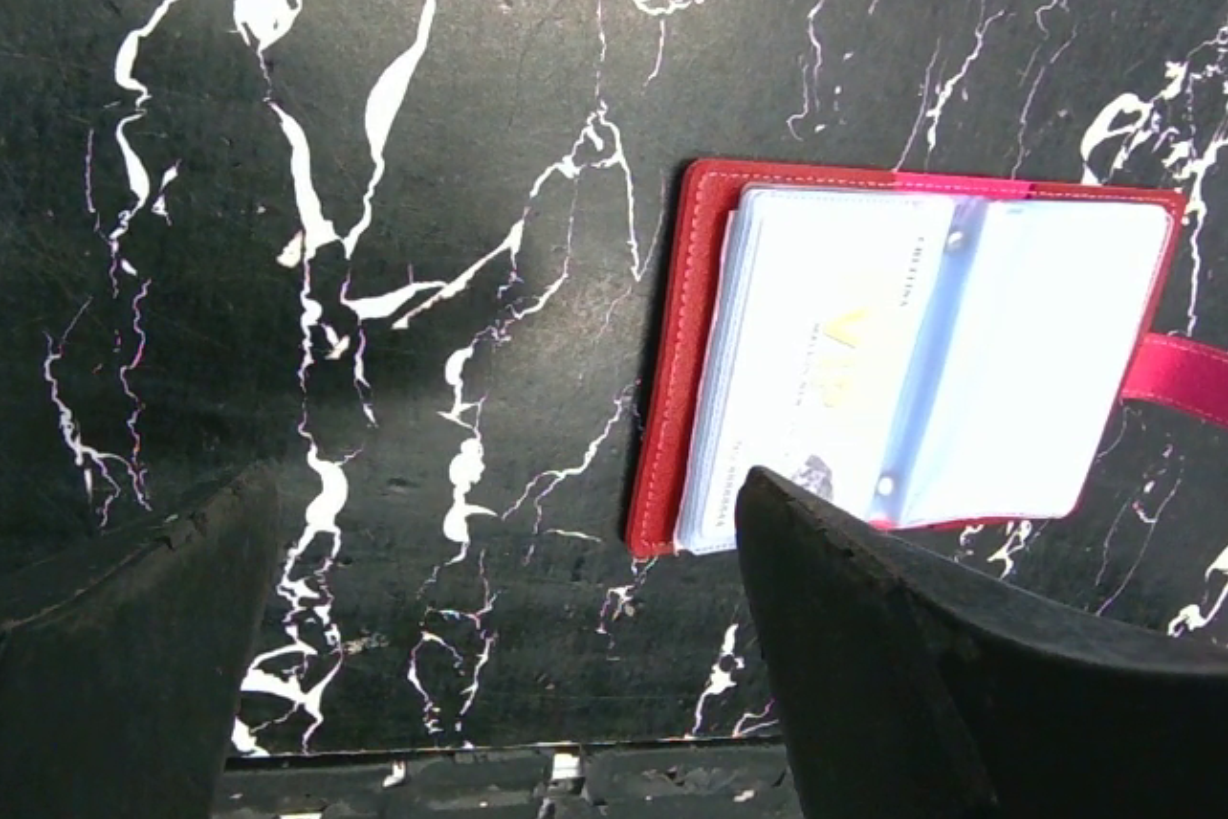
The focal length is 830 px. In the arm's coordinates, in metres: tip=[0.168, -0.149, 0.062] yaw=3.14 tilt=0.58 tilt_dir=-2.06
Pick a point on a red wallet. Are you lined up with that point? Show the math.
Red wallet: pixel (1188, 376)
Where the gripper would land: (444, 386)
Error right in the picture ≈ 0.226 m
Error up in the picture ≈ -0.018 m
Picture right, in the arm's axes = (cos(yaw), sin(yaw)) = (cos(3.14), sin(3.14)) = (-1.000, 0.002)
Picture up, in the arm's axes = (-sin(yaw), cos(yaw)) = (-0.002, -1.000)
Move = error right × picture right + error up × picture up = 0.226 × (-1.000, 0.002) + (-0.018) × (-0.002, -1.000) = (-0.226, 0.018) m
New position = tip + move = (0.168, -0.149) + (-0.226, 0.018) = (-0.058, -0.131) m
Length of the move = √((-0.226)² + 0.018²) = 0.227 m
Lined up (within 0.02 m)? 0.227 ≥ 0.02, so no
